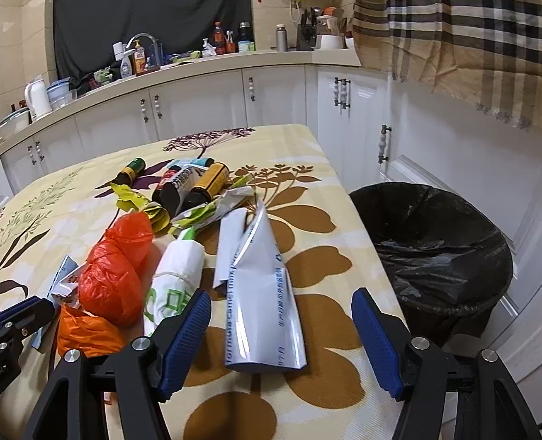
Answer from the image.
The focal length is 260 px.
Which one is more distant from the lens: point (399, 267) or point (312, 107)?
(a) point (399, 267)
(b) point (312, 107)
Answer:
(b) point (312, 107)
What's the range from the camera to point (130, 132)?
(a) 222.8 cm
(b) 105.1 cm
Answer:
(b) 105.1 cm
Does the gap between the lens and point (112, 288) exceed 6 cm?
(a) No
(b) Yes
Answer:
(b) Yes
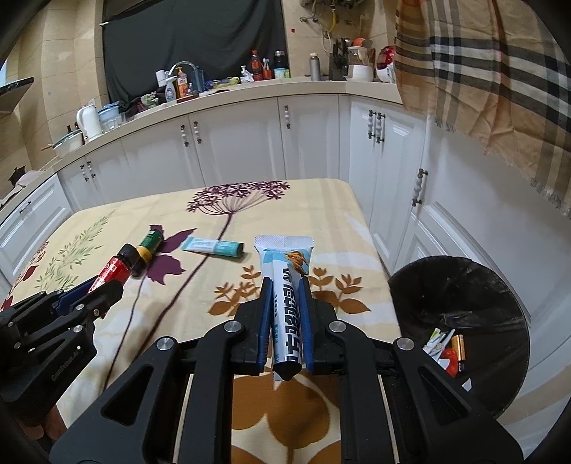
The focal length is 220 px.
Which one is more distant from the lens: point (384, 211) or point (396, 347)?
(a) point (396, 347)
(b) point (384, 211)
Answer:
(b) point (384, 211)
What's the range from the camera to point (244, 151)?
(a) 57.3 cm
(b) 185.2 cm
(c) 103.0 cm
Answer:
(c) 103.0 cm
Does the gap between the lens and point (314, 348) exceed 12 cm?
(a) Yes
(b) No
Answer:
(b) No
